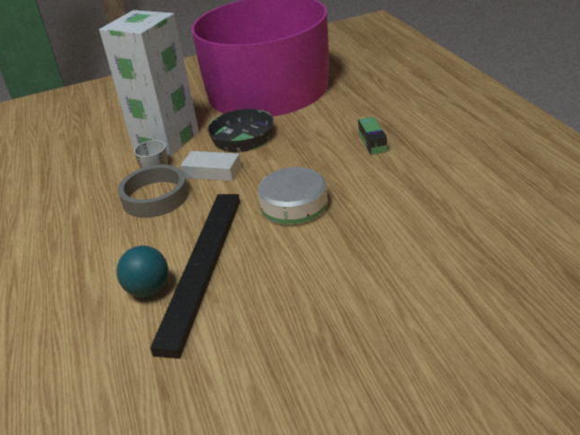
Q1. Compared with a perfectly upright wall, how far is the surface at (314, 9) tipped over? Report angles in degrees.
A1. 0

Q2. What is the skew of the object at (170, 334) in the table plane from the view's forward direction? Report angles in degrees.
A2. 14

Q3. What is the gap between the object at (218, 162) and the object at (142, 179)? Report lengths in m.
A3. 0.009

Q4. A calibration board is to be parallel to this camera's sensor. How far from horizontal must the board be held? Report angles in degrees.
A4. 53

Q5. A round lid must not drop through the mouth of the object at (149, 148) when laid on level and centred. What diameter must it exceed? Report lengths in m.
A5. 0.043

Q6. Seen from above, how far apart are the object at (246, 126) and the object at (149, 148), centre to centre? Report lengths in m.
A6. 0.142

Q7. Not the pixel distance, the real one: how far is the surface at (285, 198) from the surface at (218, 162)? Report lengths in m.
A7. 0.152

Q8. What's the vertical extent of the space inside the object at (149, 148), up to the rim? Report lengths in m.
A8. 0.030

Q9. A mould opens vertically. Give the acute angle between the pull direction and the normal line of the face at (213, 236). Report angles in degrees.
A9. 0

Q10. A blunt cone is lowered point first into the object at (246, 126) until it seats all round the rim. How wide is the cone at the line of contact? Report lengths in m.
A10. 0.097

